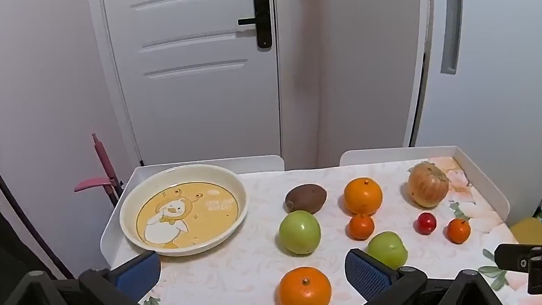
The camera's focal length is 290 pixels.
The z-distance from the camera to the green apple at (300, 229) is 35 cm.
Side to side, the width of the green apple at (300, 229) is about 5 cm.
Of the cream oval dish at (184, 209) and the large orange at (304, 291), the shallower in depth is the large orange.
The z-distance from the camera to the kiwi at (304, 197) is 42 cm.
